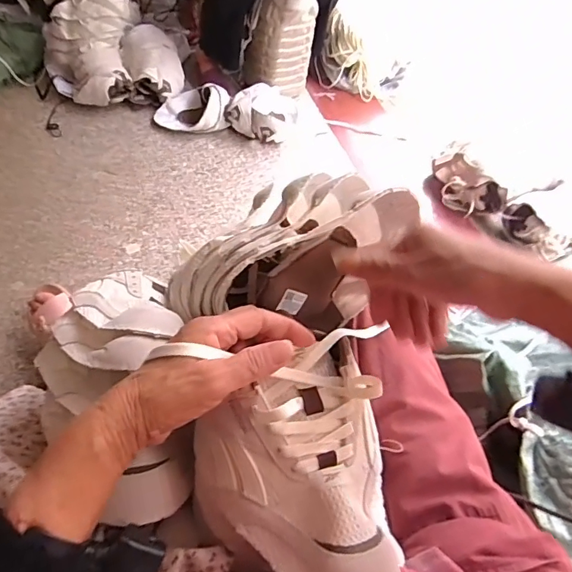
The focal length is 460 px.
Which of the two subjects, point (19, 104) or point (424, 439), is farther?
point (19, 104)

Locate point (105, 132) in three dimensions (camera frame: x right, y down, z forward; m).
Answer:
(-0.519, -0.440, 1.277)

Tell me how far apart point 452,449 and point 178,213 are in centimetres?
87.6

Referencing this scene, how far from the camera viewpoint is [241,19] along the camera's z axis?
4.256 feet

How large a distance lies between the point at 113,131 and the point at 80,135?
0.302 feet

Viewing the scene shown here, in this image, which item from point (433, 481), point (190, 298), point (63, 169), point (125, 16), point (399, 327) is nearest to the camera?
point (399, 327)

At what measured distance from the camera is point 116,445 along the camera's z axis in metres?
0.277

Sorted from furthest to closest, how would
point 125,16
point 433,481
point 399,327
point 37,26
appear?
point 37,26 → point 125,16 → point 433,481 → point 399,327

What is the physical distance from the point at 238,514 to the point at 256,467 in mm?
35

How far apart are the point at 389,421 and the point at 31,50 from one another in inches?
61.42

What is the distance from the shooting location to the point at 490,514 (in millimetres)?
397

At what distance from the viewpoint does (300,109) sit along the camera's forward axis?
56.03 inches

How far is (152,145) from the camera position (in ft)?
4.136

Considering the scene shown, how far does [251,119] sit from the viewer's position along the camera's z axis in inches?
49.54

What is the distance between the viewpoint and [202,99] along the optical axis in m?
1.320

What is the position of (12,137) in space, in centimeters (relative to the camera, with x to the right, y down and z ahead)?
(-75.3, -40.9, 121.4)

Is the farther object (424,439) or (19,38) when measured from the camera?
(19,38)

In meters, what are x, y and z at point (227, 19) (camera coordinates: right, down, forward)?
(-0.173, -0.785, 1.304)

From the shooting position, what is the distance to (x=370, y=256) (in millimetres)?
333

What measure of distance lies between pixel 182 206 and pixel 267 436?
903mm

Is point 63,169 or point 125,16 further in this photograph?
point 125,16

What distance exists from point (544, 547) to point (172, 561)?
28.5cm

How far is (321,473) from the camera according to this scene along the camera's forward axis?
32.5 cm
